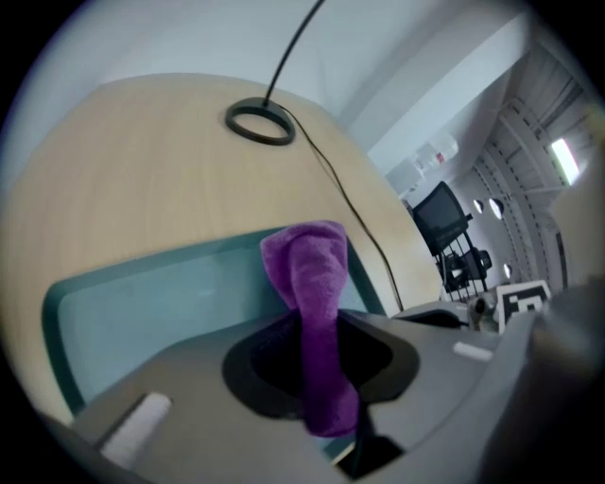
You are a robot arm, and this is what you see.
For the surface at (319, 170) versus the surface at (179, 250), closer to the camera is the surface at (179, 250).
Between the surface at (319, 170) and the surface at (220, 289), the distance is 245 mm.
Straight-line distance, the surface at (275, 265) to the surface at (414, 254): 368 mm.
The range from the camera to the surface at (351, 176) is 310 mm.
